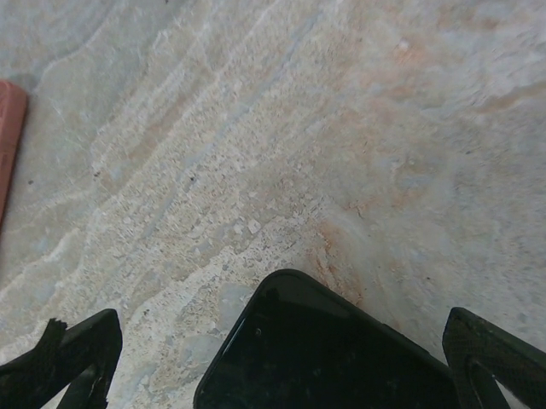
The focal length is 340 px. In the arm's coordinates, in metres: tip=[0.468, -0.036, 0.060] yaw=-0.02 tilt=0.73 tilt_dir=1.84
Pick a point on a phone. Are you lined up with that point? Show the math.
Phone: at (300, 348)
Going straight down, the gripper lands at: (305, 316)
Offset right in the image: about -0.002 m
Offset up in the image: about -0.012 m
Image right, in the arm's axes = (cos(yaw), sin(yaw)) = (cos(-0.02), sin(-0.02)) = (1.000, -0.020)
Image up, in the arm's axes = (-sin(yaw), cos(yaw)) = (0.020, 1.000)
Move = offset right * image right + offset up * image up = -0.002 * (1.000, -0.020) + (-0.012) * (0.020, 1.000) = (-0.002, -0.012) m
New position = tip + move = (0.468, -0.036) + (-0.002, -0.012) = (0.466, -0.048) m
Distance to move = sqrt((-0.002)^2 + (-0.012)^2) = 0.012 m
Lined up (within 0.02 m)? 0.012 < 0.02, so yes
